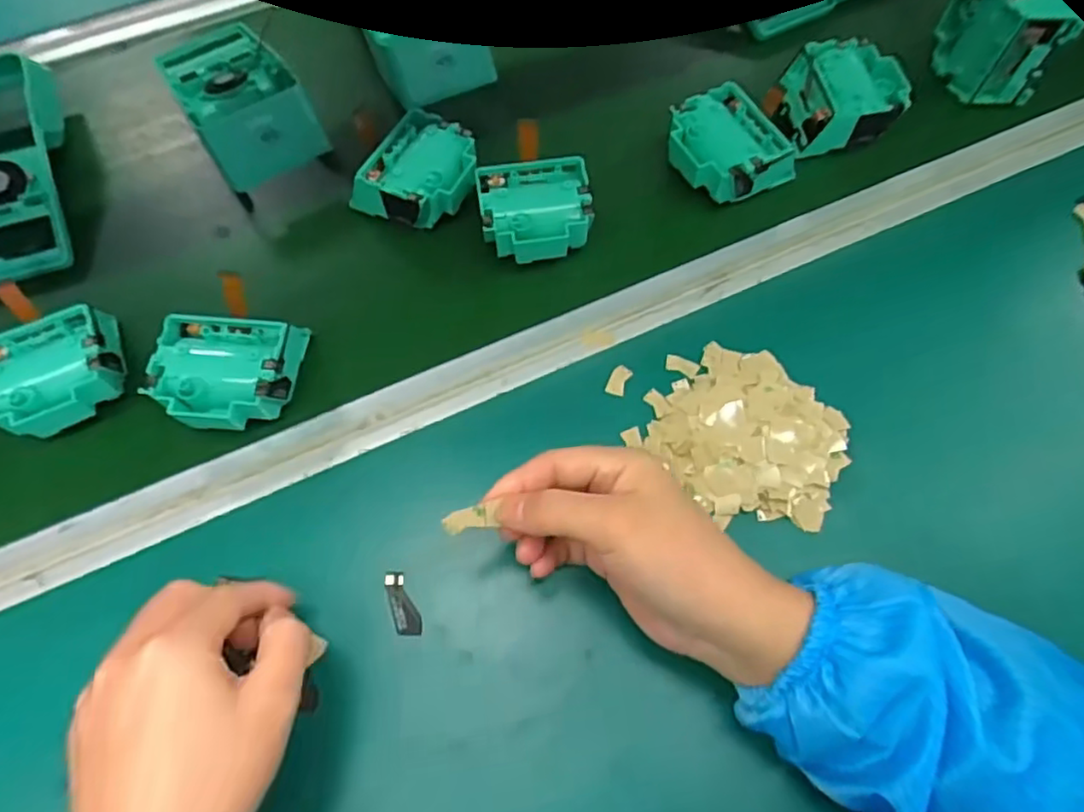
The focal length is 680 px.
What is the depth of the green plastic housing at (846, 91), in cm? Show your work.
Edges: (763, 99), (911, 100)
Actual size ~ 10.9 cm
Apparent size = sqrt((911 - 763)**2 + (100 - 99)**2) = 148 px
Depth = focal length * actual size / apparent size = 680 * 10.9 / 148 = 50.1 cm
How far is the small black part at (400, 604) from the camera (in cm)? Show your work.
Edges: (394, 571), (411, 636)
Actual size ~ 3.7 cm
Apparent size = sqrt((411 - 394)**2 + (636 - 571)**2) = 67 px
Depth = focal length * actual size / apparent size = 680 * 3.7 / 67 = 37.6 cm
